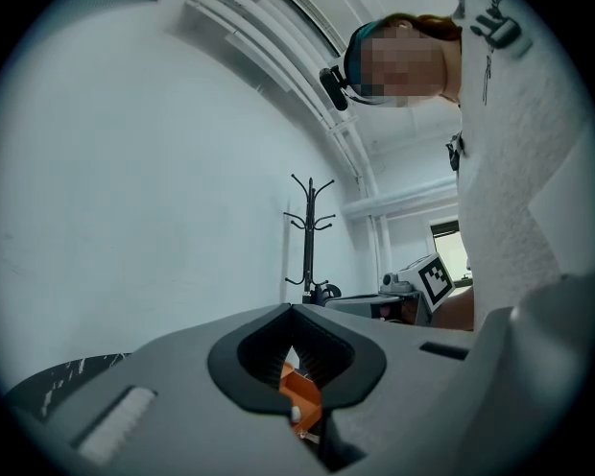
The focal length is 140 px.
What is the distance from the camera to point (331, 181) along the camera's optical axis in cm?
93.9

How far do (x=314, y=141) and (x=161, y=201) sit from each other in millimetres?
1932

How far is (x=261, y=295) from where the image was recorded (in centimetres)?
75.9

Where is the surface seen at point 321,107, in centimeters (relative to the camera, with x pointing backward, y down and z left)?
(-124.5, -143.0, -26.8)

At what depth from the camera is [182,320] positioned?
1.433 ft

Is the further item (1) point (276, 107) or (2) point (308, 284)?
(1) point (276, 107)

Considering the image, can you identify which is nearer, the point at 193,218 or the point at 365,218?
the point at 193,218

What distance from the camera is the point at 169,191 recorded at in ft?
1.54

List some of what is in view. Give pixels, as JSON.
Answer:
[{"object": "orange box", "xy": [302, 395]}]

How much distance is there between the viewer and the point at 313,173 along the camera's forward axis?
1.52 m

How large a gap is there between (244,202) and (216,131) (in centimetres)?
47.5

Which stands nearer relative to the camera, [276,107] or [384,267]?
[276,107]

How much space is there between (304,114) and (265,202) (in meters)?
1.82

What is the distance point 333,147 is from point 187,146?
2.60 m

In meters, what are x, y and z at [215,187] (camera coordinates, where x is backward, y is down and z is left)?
(-0.644, -0.253, 0.411)

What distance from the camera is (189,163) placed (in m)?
0.54

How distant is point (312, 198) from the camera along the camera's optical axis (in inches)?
37.11

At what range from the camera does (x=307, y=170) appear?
1.43 metres
